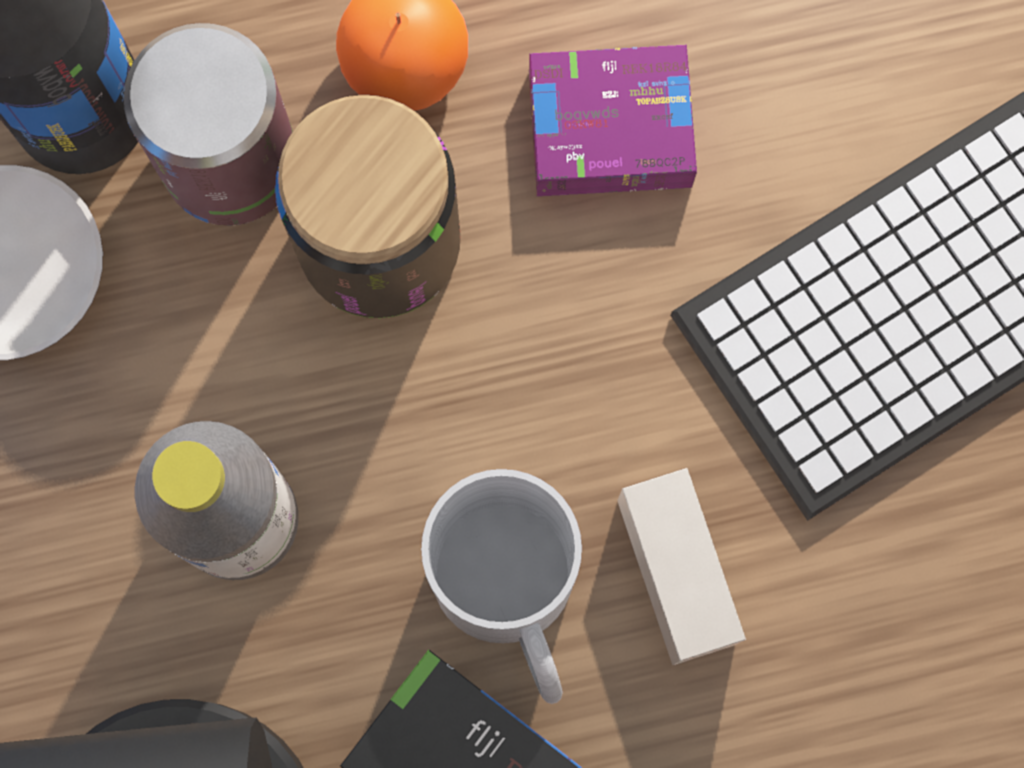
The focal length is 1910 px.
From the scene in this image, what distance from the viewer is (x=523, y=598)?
0.983 m

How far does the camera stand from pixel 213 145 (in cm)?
91.9

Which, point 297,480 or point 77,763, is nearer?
point 77,763

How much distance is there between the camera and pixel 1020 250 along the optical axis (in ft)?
3.300

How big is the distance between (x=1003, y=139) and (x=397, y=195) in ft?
1.109

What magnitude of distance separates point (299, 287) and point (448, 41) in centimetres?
15.2

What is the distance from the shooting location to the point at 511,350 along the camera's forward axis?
3.322 feet

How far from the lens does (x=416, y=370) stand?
1.010 metres

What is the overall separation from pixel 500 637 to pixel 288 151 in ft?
0.843

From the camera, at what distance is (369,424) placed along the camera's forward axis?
1005 mm

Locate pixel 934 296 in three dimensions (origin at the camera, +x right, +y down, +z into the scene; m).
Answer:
(0.221, -0.046, 1.001)

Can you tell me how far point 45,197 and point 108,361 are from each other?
3.70 inches

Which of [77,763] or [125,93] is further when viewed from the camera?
[125,93]

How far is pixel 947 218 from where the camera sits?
1009mm

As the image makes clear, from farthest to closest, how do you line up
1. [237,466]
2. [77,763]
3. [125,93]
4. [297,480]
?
[297,480] > [125,93] > [237,466] > [77,763]

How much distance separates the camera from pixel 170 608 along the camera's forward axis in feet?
3.235

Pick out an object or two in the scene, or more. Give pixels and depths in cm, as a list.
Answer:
- box (612, 120): 100.6 cm
- mug (504, 562): 98.7 cm

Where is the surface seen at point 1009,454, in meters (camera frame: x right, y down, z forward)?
(0.261, 0.037, 1.002)
